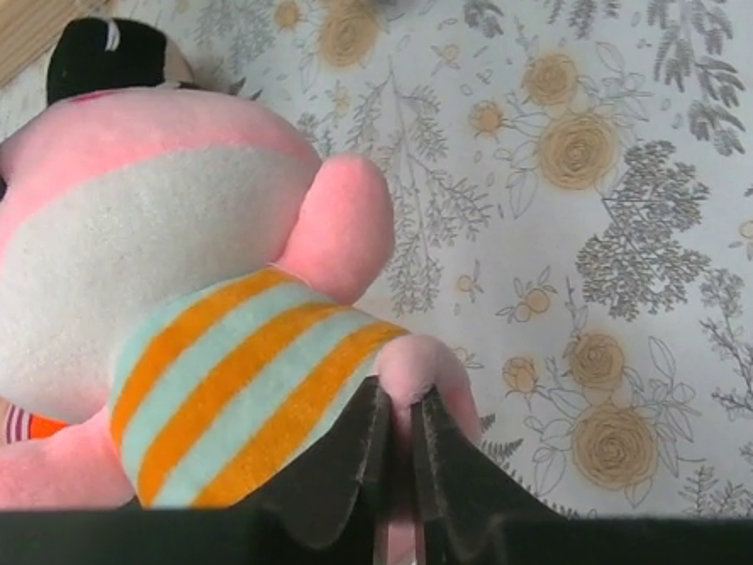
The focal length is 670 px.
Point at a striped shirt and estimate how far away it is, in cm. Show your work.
Location: (245, 369)
Edges: (124, 468), (329, 298)
Span in the image = sqrt((329 - 124)^2 + (468 - 298)^2) = 266 px
True span ≈ 6.4 cm
Depth = focal length * true span / span in the image = 670 * 6.4 / 266 = 16.1 cm
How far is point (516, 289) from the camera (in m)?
0.345
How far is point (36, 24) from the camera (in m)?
0.547
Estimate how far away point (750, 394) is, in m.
0.288
